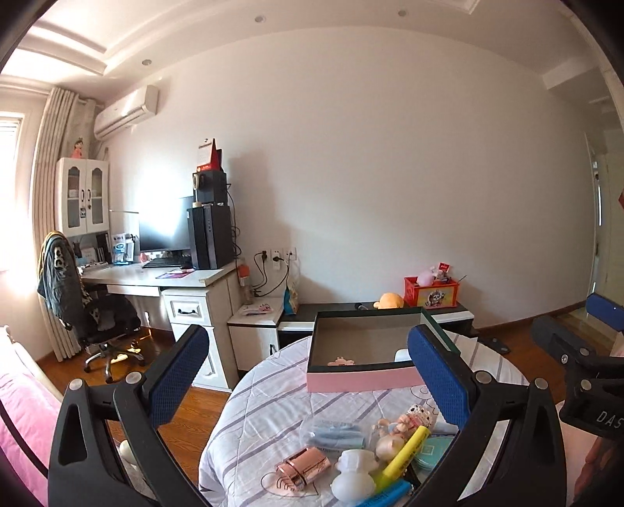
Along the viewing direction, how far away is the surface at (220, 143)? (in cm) 152.8cm
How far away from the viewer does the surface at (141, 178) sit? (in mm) 1637mm
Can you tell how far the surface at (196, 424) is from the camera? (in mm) 944mm
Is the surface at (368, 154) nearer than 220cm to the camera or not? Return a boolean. True
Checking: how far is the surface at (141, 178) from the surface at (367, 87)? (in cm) 195.1cm
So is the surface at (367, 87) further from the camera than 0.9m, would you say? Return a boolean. True
